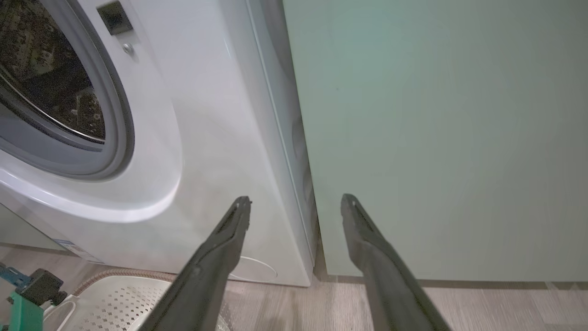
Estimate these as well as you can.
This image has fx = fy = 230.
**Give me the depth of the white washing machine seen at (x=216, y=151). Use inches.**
8.9

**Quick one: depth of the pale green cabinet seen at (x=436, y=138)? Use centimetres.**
18.9

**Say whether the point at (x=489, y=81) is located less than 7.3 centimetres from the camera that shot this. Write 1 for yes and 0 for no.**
0

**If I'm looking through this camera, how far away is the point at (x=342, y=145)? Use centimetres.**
20.6

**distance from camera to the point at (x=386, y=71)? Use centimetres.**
15.9

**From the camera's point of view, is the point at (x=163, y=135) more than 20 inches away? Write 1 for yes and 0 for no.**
0

